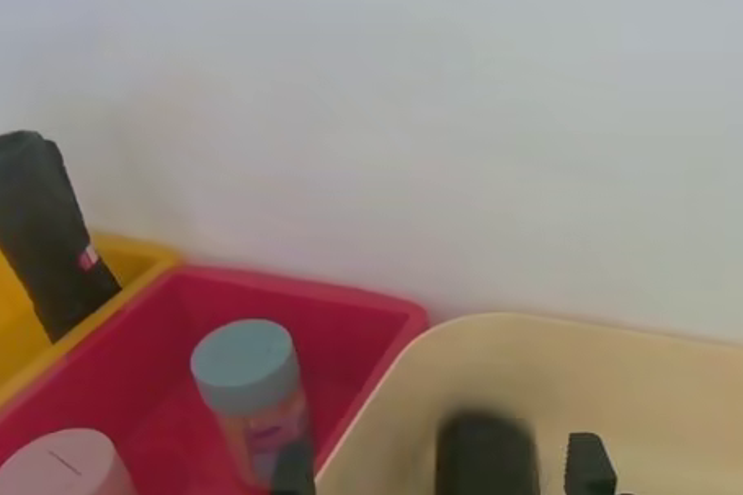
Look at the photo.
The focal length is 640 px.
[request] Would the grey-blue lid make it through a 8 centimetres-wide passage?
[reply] yes
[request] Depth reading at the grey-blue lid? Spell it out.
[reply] thirty centimetres
